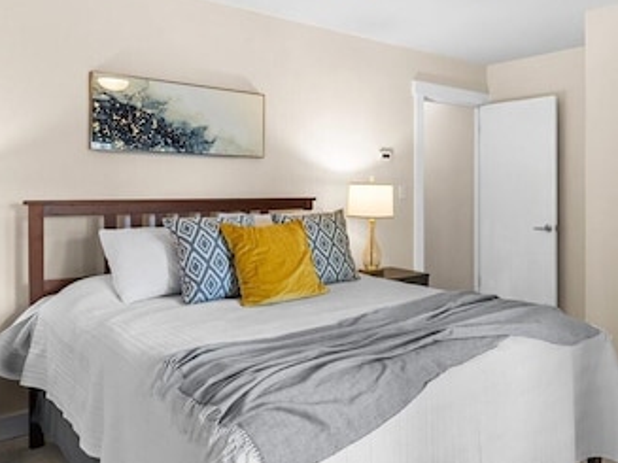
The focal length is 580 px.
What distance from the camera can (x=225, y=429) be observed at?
1513 millimetres

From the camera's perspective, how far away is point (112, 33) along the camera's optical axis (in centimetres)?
349

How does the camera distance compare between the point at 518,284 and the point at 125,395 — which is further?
the point at 518,284

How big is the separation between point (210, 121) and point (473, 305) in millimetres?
2128

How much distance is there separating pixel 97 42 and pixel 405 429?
2789 mm

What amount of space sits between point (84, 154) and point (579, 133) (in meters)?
3.70

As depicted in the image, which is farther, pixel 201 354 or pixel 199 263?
pixel 199 263

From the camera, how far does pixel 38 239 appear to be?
3.27 m

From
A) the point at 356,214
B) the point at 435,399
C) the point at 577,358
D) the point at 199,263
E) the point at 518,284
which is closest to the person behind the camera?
the point at 435,399

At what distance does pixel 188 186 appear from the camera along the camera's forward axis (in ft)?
12.4

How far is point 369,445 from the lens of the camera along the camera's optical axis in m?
1.63

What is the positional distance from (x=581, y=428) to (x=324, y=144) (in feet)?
8.90

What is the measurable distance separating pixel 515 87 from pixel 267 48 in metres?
2.41

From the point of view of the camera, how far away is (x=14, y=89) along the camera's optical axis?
326cm

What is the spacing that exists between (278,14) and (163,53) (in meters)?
0.85

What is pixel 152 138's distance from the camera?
3.61m

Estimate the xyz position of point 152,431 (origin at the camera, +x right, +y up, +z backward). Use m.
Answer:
(-0.43, -0.57, -1.81)

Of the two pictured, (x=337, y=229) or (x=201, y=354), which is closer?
(x=201, y=354)

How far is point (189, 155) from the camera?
12.3ft

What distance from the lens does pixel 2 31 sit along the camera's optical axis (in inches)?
126

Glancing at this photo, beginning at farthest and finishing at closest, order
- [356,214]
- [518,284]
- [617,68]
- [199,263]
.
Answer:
[518,284], [356,214], [617,68], [199,263]

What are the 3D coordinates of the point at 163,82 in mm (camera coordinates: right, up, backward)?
(-837, 894, -3620)

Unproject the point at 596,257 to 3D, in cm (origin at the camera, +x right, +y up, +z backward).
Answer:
(196, -18, -374)
